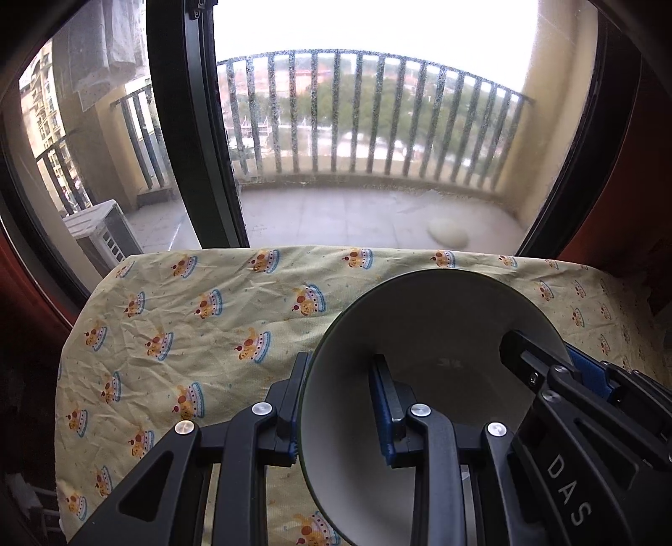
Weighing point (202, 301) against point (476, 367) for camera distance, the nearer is point (476, 367).
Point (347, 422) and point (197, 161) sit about 42 centimeters from each other.
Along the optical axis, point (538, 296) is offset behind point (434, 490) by 25 centimeters.
